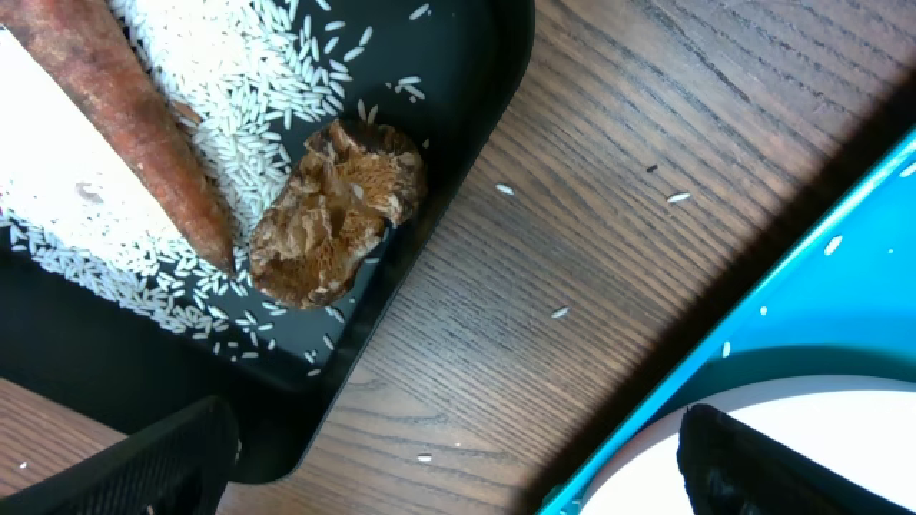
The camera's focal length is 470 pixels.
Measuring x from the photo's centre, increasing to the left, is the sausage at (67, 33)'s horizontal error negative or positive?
Positive

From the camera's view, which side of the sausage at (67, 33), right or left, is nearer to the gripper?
Right

